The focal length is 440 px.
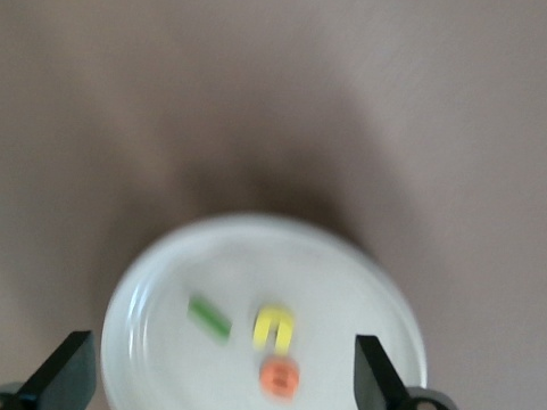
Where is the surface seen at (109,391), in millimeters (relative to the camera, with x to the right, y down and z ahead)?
(-106, 120, 284)

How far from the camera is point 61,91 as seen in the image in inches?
10.49

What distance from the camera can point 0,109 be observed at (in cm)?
27.3

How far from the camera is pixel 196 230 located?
0.830 ft

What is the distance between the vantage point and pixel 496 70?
0.240m

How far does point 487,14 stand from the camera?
0.765 ft

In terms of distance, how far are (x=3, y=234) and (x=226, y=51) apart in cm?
19.6

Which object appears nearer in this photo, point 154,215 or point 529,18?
point 529,18

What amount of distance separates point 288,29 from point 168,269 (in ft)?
0.522

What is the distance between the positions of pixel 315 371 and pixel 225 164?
145 millimetres

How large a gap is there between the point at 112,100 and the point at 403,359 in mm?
238

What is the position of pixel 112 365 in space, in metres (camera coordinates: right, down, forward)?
(-0.104, 0.103, 0.283)

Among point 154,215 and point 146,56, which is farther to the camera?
point 154,215

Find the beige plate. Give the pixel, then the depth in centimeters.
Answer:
(369,295), 26.8 centimeters

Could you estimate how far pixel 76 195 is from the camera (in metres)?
0.282

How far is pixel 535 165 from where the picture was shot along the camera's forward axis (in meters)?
0.250

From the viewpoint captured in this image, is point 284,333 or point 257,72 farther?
point 284,333

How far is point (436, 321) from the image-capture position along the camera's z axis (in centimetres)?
27.8
